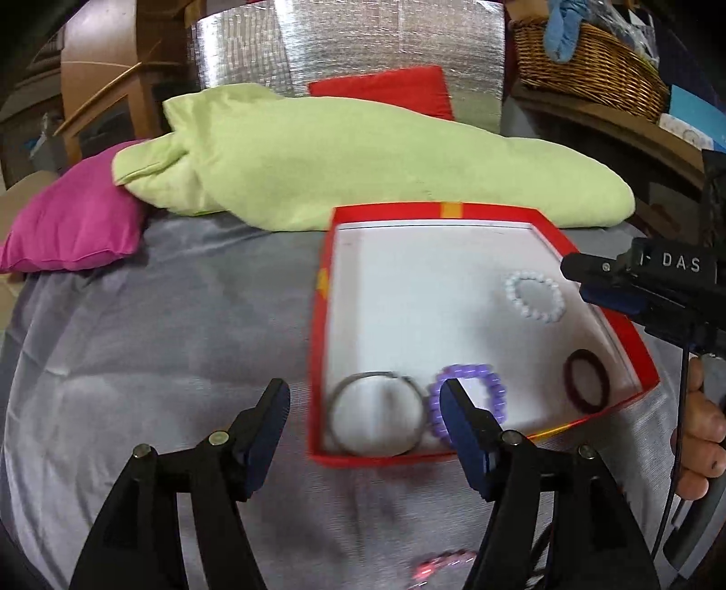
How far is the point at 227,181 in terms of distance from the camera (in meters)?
0.274

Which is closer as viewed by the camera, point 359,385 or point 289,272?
point 359,385

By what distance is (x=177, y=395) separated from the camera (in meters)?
0.181

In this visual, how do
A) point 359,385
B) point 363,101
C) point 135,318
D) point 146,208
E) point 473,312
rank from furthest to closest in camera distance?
point 146,208, point 363,101, point 135,318, point 473,312, point 359,385

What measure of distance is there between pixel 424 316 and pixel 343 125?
0.792 feet

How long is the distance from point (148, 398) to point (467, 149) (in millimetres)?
439

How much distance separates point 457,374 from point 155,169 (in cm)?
43.7

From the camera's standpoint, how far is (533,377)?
0.554 ft

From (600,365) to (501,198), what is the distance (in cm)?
23.9

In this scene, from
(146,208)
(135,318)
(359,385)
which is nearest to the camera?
(359,385)

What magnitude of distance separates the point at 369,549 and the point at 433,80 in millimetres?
973

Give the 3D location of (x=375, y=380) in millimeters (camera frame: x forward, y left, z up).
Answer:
(183, -9, -46)

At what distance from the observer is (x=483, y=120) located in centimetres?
69.1

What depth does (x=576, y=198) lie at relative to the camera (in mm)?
291

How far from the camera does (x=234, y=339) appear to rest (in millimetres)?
221

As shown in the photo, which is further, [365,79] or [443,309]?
[365,79]

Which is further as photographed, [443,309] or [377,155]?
[377,155]

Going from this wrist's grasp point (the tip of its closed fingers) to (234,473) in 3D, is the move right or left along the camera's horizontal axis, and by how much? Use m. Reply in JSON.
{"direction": "left", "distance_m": 0.037}

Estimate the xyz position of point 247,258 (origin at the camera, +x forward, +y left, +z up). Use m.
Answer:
(0.307, 0.136, 0.063)

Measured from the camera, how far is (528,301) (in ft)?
0.708

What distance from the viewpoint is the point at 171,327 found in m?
0.235

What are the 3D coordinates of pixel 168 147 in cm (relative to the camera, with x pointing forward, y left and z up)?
(27.0, 27.4, 23.2)

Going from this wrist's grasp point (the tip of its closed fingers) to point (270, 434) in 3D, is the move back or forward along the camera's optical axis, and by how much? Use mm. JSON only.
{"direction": "back", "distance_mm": 43}

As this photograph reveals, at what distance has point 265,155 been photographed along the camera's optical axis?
0.271 meters

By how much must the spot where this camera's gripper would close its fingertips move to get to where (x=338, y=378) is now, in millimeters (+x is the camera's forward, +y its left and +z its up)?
(56, 16, -11)

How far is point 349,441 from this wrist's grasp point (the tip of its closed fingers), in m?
0.051

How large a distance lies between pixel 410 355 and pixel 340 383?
0.174ft
